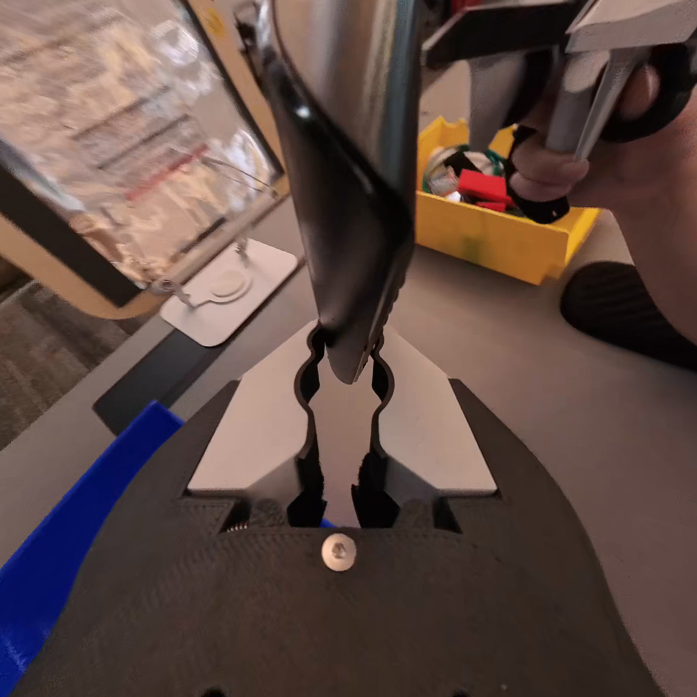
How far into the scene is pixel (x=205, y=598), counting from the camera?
4.5 cm.

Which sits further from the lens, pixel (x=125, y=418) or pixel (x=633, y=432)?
Pixel (x=125, y=418).

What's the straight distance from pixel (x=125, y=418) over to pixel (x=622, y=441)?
61.4 cm.

